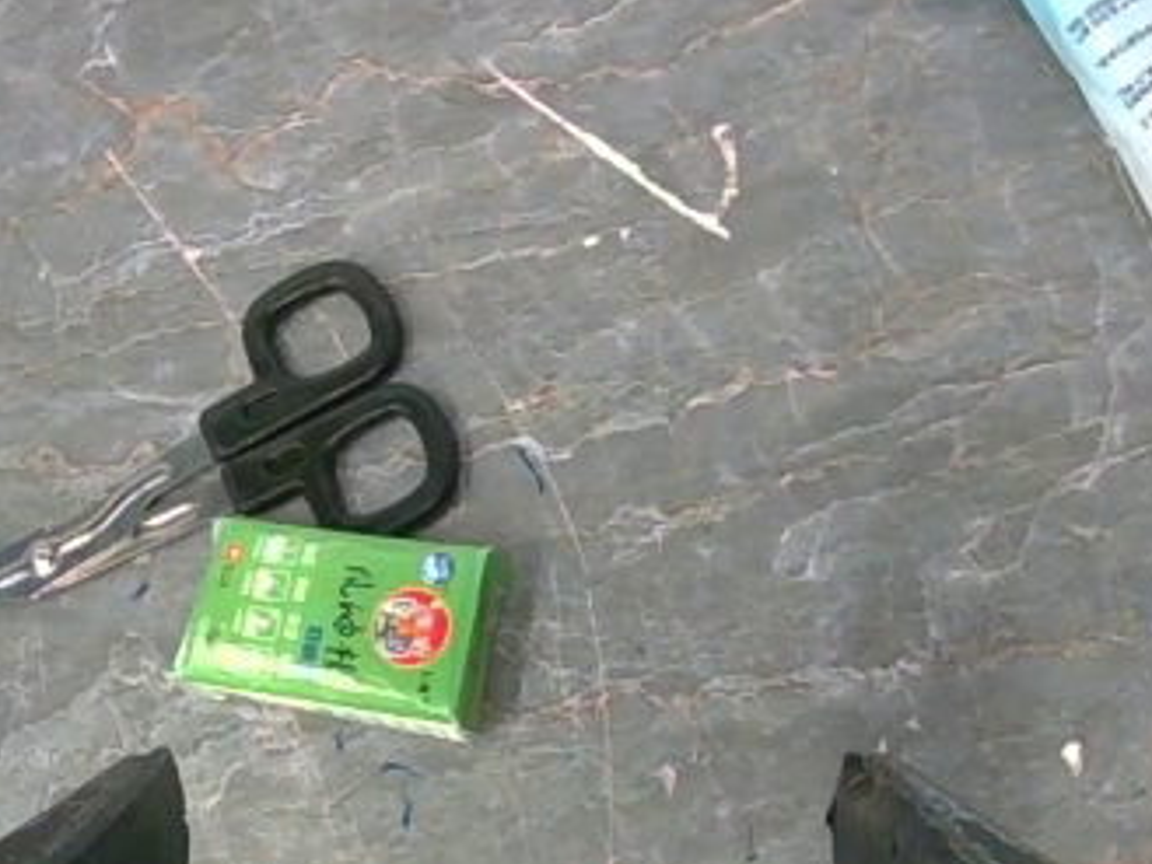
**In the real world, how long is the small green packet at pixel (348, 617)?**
Around 5.8cm long.

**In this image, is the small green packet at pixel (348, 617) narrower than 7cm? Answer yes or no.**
yes

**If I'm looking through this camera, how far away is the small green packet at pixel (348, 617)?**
Approximately 28.5cm.

